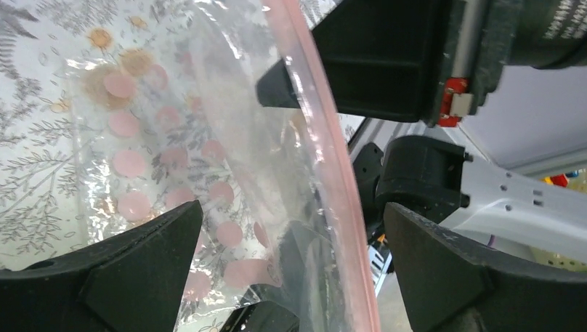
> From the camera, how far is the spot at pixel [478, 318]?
7.2 cm
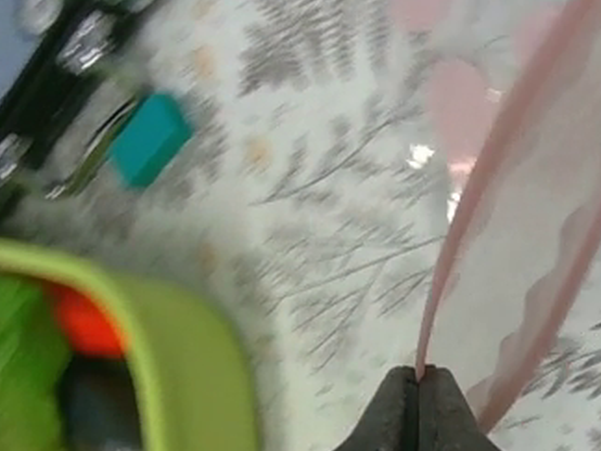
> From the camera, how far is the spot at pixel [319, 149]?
36.6 cm
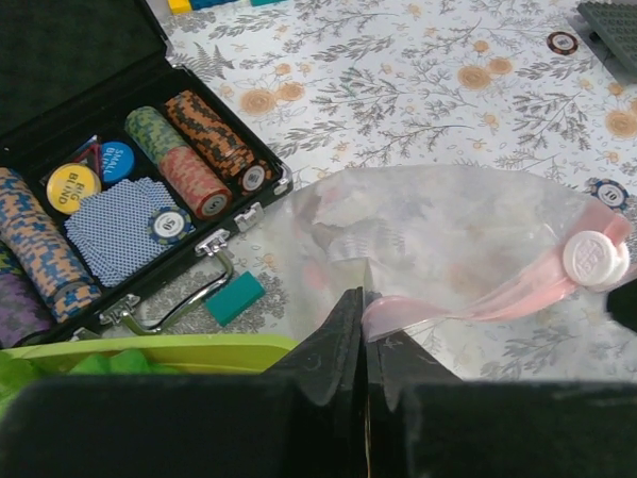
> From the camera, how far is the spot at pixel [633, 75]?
52.9 cm
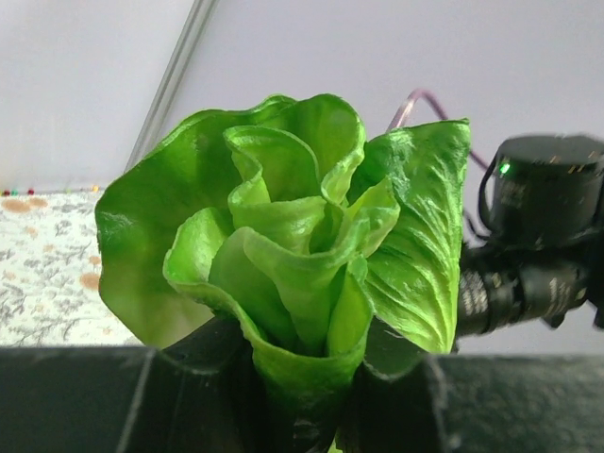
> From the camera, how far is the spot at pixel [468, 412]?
3.1 cm
